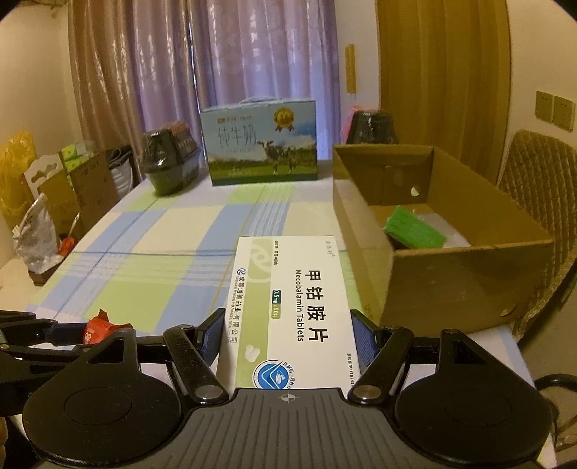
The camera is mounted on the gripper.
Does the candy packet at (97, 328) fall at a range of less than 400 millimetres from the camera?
Yes
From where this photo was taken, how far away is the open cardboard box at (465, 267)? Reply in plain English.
Estimated at 198 millimetres.
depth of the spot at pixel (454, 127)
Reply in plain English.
Approximately 678 millimetres.
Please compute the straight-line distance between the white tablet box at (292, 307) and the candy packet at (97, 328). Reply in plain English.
Somewhere around 163 millimetres.
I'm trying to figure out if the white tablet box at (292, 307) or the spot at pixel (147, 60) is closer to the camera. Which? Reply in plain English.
Should be the white tablet box at (292, 307).
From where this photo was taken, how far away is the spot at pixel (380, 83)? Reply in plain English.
The spot at pixel (380, 83) sits about 630 millimetres away.
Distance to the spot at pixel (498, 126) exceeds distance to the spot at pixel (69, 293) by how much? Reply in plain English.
My estimate is 277 millimetres.
